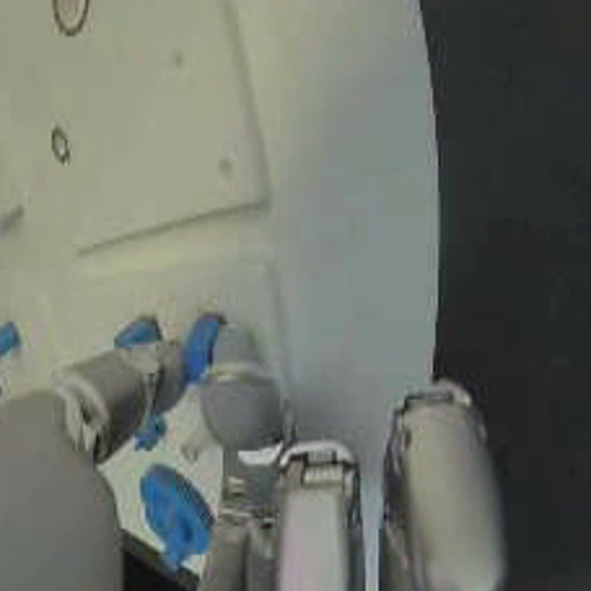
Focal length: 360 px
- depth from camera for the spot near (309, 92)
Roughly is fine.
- 0.10 metres
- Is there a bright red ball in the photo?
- No
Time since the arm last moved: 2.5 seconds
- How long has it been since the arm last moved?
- It has been 2.5 seconds since the arm last moved.
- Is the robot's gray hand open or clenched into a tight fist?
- Open, fingers partly bent
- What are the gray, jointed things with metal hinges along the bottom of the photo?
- Robot fingers
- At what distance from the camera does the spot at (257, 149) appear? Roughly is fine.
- 0.11 metres
